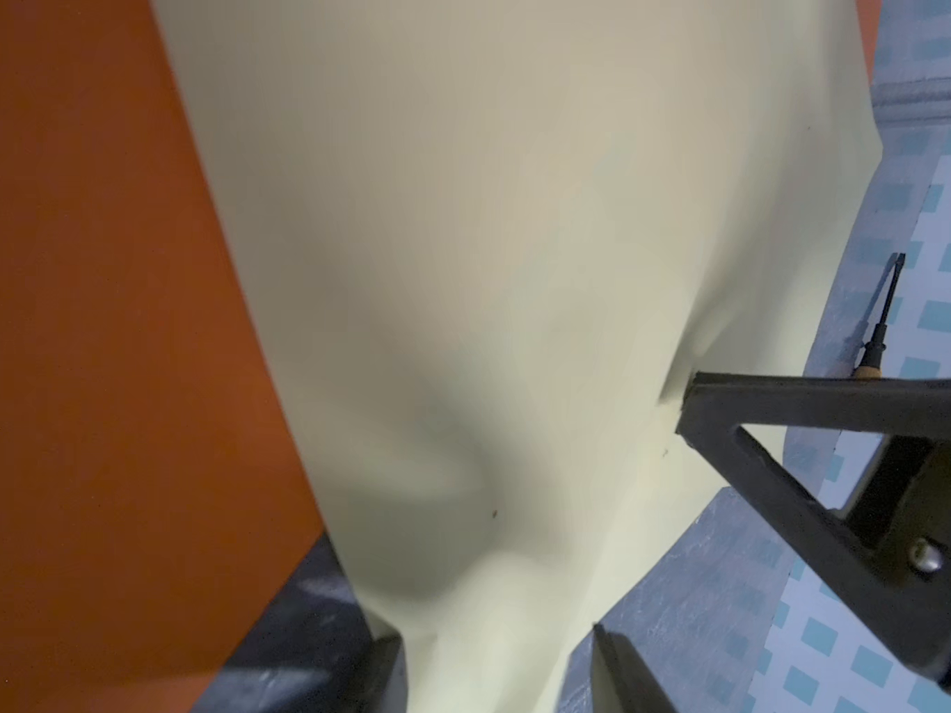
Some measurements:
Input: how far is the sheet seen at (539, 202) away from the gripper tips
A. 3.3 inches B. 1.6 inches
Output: A. 3.3 inches
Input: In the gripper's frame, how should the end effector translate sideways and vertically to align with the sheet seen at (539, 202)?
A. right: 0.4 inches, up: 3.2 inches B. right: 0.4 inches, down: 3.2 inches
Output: A. right: 0.4 inches, up: 3.2 inches
